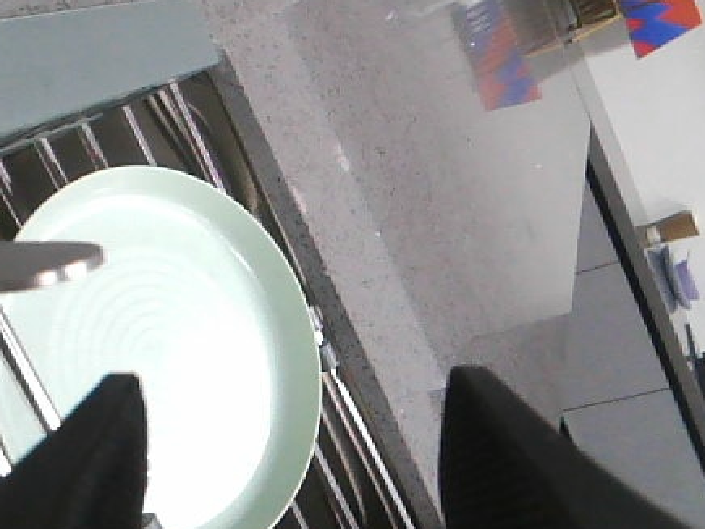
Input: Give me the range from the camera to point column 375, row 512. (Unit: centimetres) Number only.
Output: 46.5
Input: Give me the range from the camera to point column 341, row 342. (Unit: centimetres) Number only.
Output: 45.2
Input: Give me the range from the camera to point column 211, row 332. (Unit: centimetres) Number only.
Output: 39.2
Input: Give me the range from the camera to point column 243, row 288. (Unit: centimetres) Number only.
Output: 41.0
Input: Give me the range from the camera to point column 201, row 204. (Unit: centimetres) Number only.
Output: 39.0
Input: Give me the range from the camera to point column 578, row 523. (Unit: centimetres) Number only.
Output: 7.8
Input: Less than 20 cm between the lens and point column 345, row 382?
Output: No.
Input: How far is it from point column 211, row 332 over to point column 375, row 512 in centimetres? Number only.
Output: 15.3
